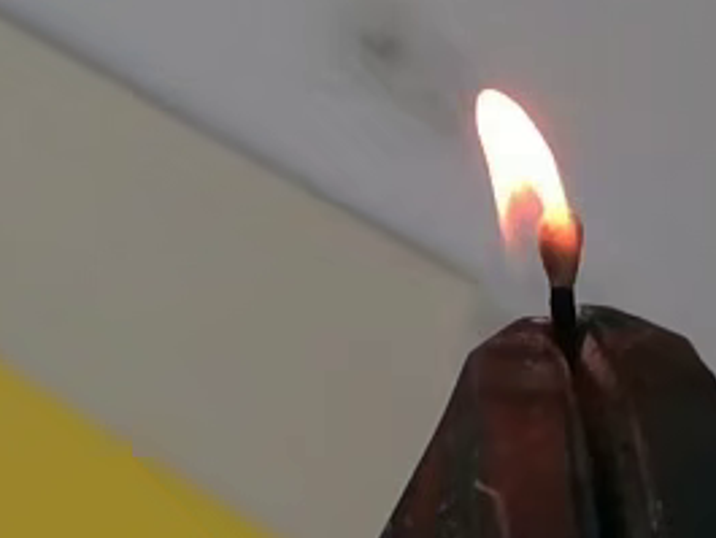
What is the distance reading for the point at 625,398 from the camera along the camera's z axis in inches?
3.01

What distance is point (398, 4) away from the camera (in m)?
0.638

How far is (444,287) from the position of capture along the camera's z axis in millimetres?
650

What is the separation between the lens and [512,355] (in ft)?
0.273

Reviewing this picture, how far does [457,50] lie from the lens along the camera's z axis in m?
0.629

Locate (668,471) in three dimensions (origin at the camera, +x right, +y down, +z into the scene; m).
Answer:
(0.021, 0.014, 0.069)

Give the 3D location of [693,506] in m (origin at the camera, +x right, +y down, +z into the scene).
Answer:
(0.022, 0.015, 0.066)

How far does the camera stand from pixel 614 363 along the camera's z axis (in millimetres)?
81

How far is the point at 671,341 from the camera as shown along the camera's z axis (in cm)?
8.3

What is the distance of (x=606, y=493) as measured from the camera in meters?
0.072

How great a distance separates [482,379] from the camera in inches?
3.15
